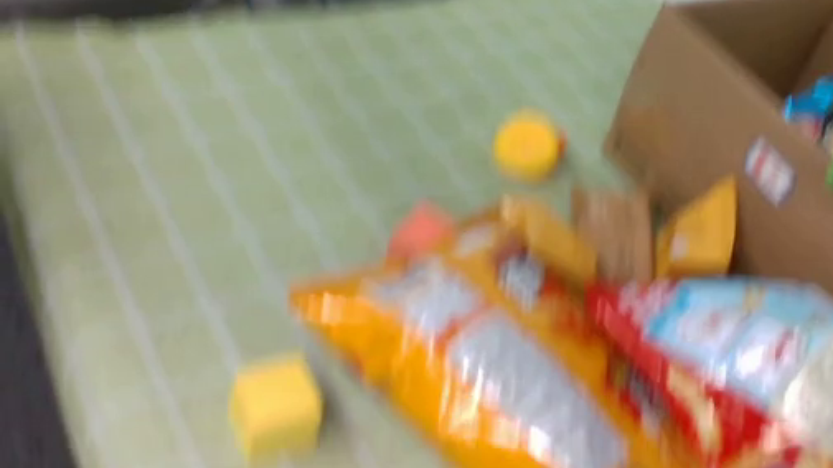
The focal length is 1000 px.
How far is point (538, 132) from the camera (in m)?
0.722
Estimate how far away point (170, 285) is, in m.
0.585
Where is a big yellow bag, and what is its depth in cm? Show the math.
Position in the image: (479, 341)
Edges: (422, 427), (584, 315)
Size in pixels = √((584 − 422)² + (427 − 315)²) = 197 px
Actual size ≈ 10.8 cm
Depth = focal length × actual size ÷ size in pixels = 1000 × 10.8 ÷ 197 = 54.8 cm
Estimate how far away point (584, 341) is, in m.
0.544
